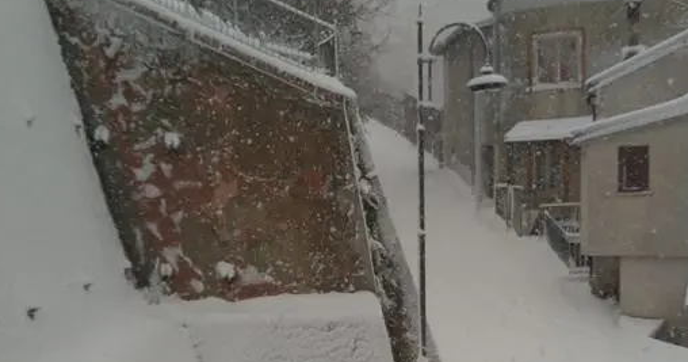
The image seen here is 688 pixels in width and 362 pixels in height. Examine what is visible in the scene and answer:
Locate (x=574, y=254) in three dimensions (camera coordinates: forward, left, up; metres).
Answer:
(13.70, -5.02, -1.59)

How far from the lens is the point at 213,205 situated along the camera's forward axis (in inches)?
294

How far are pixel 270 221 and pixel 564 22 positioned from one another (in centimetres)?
1197

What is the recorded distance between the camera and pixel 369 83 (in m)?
25.3

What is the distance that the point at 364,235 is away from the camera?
7727 mm

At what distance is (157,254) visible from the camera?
7516 millimetres

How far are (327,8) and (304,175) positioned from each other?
1008 cm

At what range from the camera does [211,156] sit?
24.4 ft

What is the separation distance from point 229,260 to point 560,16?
12.5 meters

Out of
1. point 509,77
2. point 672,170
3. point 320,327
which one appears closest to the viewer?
point 320,327

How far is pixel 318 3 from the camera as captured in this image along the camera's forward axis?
640 inches

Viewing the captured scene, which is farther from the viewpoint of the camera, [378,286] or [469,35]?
[469,35]

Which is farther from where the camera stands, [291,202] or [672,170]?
[672,170]

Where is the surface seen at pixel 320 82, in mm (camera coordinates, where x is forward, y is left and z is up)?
(7433, 275, 1154)

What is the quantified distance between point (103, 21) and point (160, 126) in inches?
52.5

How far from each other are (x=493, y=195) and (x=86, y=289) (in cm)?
1329

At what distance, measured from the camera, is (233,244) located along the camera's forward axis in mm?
7489

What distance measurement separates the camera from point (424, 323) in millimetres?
7860

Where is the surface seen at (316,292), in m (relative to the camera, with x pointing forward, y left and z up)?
(7.62, 0.33, -1.32)

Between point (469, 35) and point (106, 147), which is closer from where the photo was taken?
point (106, 147)

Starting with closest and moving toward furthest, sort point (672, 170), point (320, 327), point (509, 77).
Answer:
point (320, 327)
point (672, 170)
point (509, 77)

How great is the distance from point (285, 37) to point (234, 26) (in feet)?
3.08

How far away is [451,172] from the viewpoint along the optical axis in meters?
22.0
